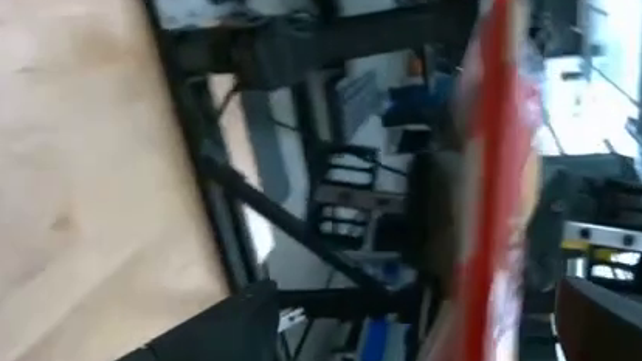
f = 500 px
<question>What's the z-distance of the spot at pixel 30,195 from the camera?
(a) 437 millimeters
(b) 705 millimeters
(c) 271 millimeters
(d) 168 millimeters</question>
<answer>a</answer>
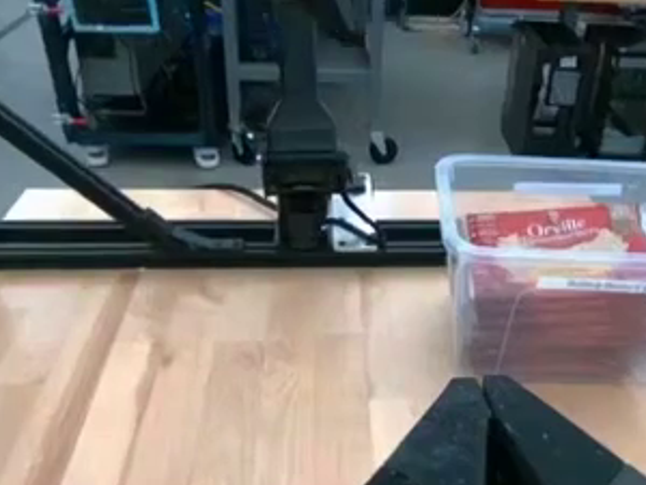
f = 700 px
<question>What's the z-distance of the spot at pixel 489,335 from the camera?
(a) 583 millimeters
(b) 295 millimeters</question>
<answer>a</answer>
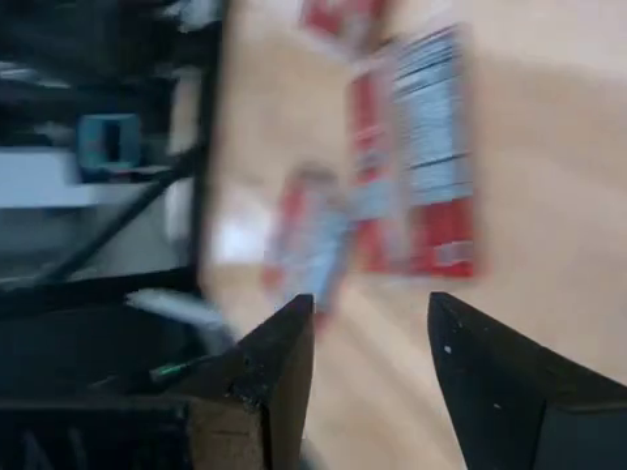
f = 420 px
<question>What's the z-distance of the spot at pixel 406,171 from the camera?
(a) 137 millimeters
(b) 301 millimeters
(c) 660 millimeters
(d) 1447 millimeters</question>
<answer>b</answer>
